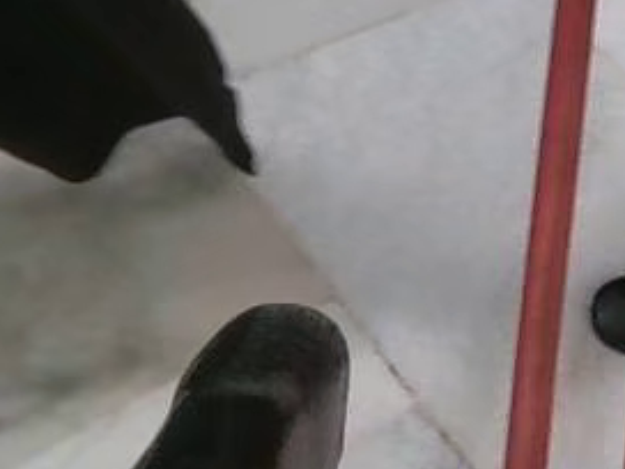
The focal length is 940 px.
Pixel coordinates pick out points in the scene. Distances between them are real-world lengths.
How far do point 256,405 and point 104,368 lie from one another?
81.1 cm

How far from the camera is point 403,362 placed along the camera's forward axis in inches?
30.41

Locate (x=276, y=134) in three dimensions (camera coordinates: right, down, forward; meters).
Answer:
(-0.030, -0.090, 0.862)

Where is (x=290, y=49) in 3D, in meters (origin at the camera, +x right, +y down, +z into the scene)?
(-0.018, -0.169, 0.877)

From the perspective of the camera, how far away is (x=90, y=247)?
894 millimetres

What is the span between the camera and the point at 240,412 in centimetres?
7.6

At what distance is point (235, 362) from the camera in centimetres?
8.5

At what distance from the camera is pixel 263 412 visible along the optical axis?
7.6cm

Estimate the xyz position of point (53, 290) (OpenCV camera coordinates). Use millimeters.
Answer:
(-230, 52, 895)

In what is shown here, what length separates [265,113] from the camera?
0.871 metres

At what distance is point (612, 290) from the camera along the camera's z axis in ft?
2.342

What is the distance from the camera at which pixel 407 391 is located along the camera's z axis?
0.765 metres

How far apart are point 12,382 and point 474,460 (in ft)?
1.386

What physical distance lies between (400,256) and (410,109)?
13.3 centimetres

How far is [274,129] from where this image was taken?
2.834 feet
